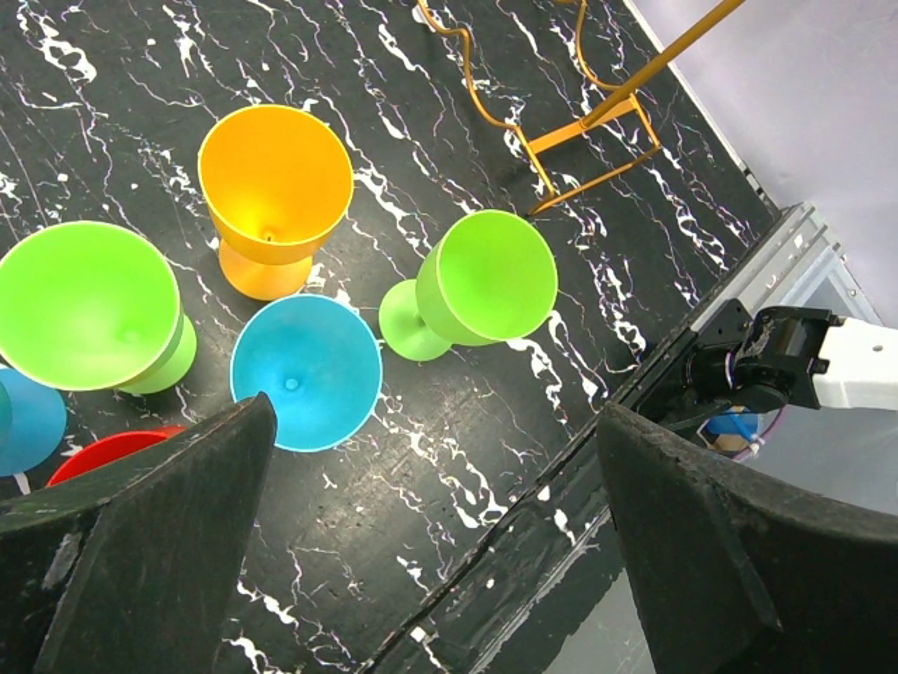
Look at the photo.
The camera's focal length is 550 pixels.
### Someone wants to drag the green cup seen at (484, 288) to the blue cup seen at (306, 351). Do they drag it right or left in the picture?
left

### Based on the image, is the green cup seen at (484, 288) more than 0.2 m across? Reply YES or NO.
NO

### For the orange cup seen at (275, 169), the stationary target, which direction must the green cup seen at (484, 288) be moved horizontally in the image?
left

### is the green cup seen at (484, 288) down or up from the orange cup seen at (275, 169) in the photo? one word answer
down

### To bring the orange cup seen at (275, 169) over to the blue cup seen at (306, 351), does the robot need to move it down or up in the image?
down

